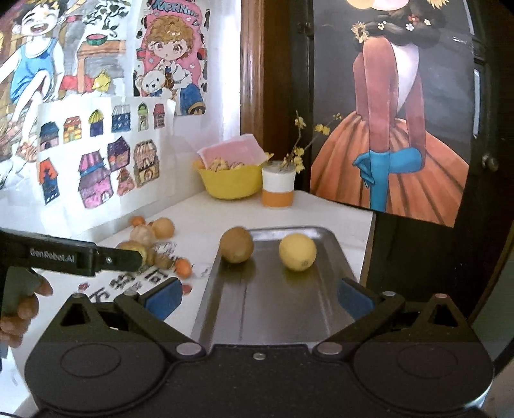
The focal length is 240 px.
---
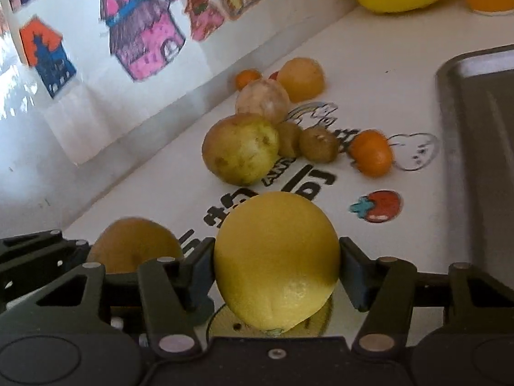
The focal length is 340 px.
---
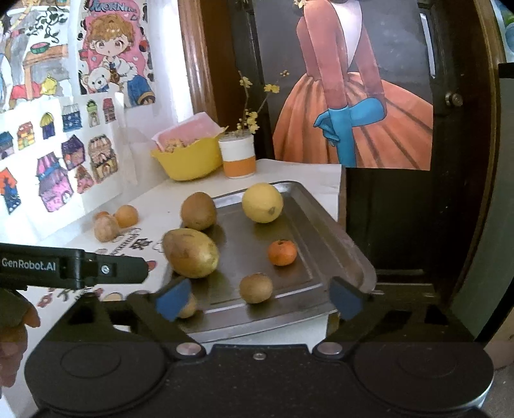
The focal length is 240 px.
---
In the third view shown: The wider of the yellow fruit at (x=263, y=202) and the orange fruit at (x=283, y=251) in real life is the yellow fruit.
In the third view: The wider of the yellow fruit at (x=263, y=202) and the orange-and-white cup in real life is the orange-and-white cup.
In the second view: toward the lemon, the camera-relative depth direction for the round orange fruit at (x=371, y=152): closer
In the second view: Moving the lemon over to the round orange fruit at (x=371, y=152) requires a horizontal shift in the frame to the right.
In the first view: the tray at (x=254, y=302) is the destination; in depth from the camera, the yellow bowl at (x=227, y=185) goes closer
